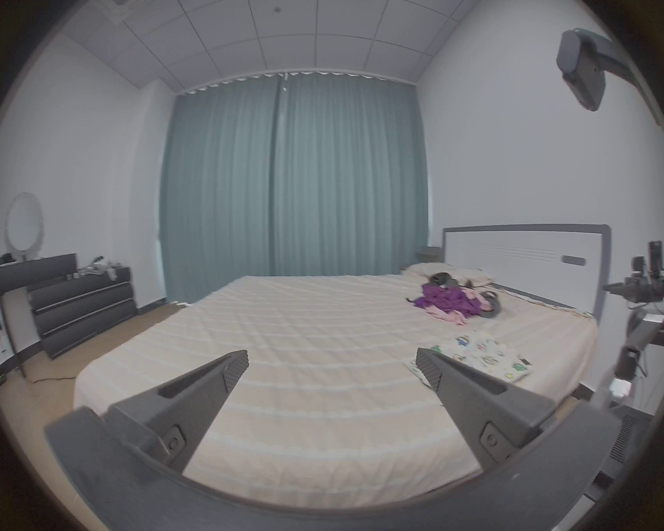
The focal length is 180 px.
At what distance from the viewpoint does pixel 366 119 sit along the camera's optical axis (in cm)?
170.5

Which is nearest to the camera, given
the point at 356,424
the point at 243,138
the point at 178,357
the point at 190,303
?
the point at 356,424

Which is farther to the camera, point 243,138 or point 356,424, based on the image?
point 243,138

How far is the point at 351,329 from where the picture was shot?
24.84 inches

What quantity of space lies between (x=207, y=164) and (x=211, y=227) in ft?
2.441

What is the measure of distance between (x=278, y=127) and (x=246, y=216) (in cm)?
105.9

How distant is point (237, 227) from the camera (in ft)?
5.724

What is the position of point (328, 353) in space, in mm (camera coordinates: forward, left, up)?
(485, 9, -251)

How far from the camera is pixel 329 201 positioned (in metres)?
1.796

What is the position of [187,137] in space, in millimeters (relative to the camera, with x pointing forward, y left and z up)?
(1531, 1762, 1574)

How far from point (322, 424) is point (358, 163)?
207.3cm

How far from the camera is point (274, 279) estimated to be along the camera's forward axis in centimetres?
143.1

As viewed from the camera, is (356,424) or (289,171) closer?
(356,424)

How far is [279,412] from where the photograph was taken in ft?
0.904

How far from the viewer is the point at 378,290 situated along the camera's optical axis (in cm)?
111.2

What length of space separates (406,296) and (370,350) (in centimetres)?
58.6

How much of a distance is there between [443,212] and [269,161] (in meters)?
1.928

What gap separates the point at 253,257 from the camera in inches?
70.84

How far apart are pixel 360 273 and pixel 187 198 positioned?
7.042 feet

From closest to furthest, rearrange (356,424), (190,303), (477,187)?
(356,424)
(477,187)
(190,303)

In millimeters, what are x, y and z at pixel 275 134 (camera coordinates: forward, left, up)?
(1655, 607, 1445)

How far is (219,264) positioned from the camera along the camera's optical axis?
5.821 ft

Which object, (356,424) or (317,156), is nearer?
(356,424)
